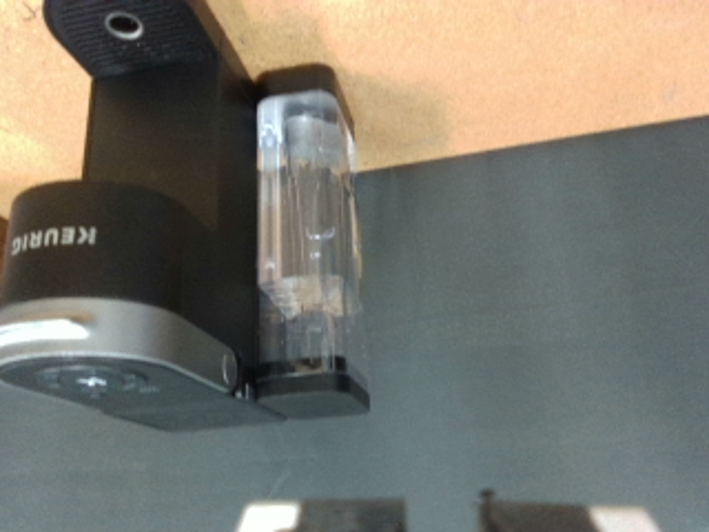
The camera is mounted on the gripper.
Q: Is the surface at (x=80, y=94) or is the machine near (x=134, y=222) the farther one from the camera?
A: The surface at (x=80, y=94) sits farther back.
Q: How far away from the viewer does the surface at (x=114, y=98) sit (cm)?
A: Close to 58.0cm.
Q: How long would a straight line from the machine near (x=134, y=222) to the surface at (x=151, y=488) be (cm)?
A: My estimate is 42.5cm.
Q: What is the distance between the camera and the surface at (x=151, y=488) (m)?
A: Estimated at 0.740m.
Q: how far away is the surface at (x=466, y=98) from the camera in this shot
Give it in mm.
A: 697mm or so.
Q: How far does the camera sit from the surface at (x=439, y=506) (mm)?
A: Around 669mm.
